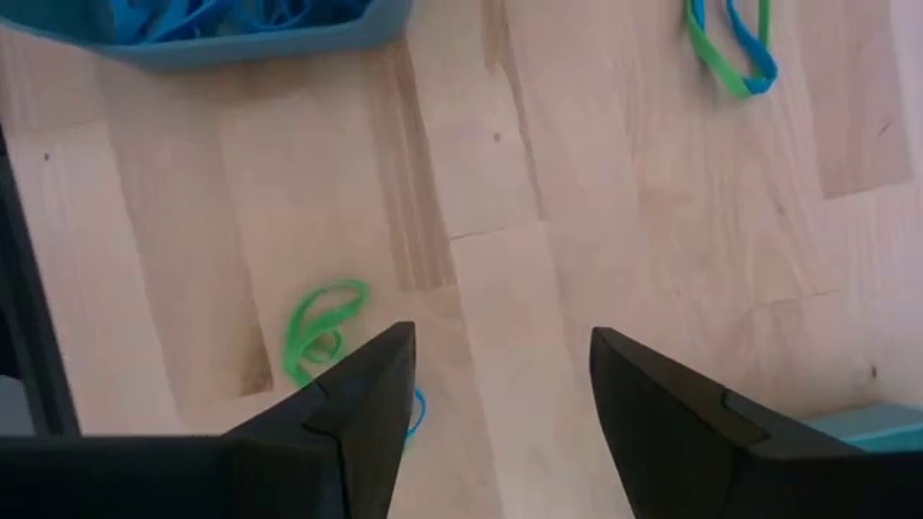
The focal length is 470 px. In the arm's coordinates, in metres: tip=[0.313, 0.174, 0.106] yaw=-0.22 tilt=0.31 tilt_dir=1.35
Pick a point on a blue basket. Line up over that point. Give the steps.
Blue basket: pixel (72, 22)
Where the gripper would land: (484, 291)
Error right in the image ≈ -0.164 m
Error up in the image ≈ 0.110 m
Image right, in the arm's axes = (cos(yaw), sin(yaw)) = (cos(-0.22), sin(-0.22)) = (0.976, -0.218)
Image up, in the arm's axes = (-sin(yaw), cos(yaw)) = (0.218, 0.976)
Move = error right · image right + error up · image up = -0.164 · (0.976, -0.218) + 0.110 · (0.218, 0.976) = (-0.136, 0.143) m
Target = tip + move = (0.313, 0.174) + (-0.136, 0.143) = (0.177, 0.317) m
Length of the move = √((-0.136)² + 0.143²) = 0.197 m
Lined up before the move (within 0.02 m)? 0.197 ≥ 0.02, so no
